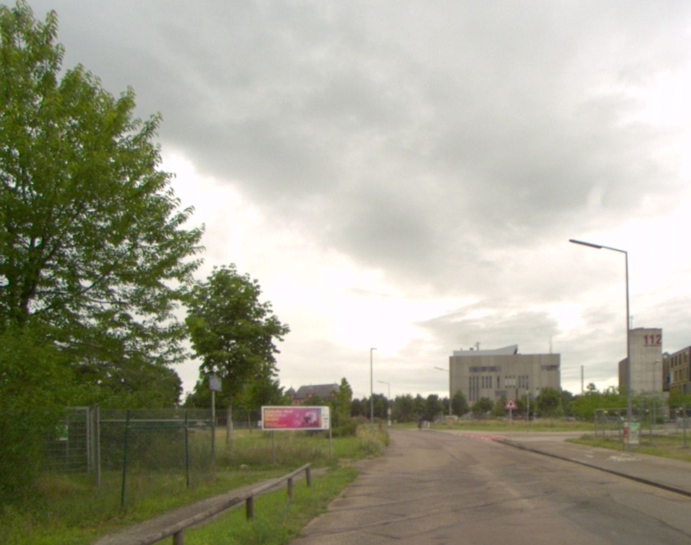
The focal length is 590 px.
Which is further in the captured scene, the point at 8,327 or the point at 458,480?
the point at 458,480

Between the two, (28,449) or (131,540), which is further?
(28,449)

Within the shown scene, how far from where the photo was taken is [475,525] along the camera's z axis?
8.36 meters

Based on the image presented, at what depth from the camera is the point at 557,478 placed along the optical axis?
14.4m

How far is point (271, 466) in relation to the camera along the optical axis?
768 inches

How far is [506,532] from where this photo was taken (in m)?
7.76

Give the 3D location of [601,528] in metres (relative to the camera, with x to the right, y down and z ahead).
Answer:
(3.84, 3.70, 7.81)

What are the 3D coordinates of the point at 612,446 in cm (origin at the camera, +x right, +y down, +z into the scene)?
(1237, 764, 2487)

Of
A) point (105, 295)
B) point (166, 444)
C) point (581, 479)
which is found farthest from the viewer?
point (166, 444)

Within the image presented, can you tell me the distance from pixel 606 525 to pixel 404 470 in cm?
1093

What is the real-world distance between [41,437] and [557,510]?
8686 millimetres

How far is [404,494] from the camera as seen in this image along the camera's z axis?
12610 millimetres

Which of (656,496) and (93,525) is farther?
(656,496)

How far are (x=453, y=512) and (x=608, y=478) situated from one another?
21.5 feet

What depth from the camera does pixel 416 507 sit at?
10301mm

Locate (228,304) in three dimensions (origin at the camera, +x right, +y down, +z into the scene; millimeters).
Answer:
(-3961, 1237, 21973)

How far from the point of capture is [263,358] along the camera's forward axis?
21.9 metres

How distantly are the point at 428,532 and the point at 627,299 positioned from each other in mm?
18779

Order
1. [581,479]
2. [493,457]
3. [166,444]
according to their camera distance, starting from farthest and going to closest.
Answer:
[493,457] > [166,444] > [581,479]

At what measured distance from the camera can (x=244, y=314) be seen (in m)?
21.8

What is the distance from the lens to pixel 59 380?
9787 millimetres

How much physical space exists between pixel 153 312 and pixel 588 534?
11.0m

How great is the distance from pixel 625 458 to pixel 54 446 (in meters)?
17.5
